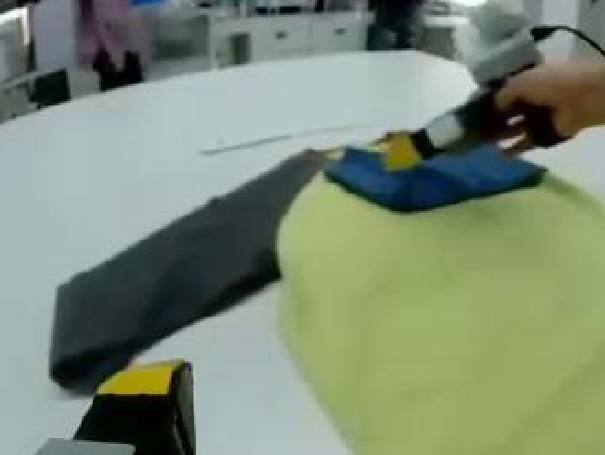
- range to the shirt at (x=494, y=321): 0.23 m
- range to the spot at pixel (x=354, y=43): 2.41 m
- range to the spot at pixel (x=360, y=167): 0.42 m
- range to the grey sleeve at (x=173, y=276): 0.30 m
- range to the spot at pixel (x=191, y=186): 0.43 m
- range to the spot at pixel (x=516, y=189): 0.37 m
